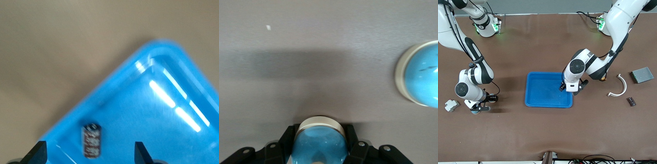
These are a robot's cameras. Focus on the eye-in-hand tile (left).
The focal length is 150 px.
Let's figure out how wide the dark-brown electrolytic capacitor at x=92, y=140 is. I need it in mm. Answer: 26
Longest side of the dark-brown electrolytic capacitor at x=92, y=140 — how long (mm)? Answer: 52
